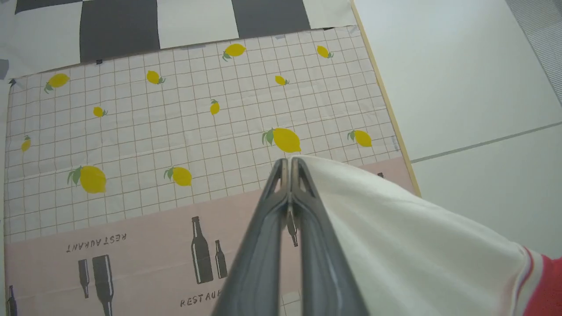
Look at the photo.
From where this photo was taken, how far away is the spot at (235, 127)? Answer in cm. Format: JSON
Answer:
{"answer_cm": 73.6}
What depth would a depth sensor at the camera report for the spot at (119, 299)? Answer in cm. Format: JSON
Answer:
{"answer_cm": 58.3}
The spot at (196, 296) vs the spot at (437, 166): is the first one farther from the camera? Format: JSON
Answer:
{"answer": false}
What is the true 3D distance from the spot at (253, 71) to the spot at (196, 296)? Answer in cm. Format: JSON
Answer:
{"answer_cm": 74.8}
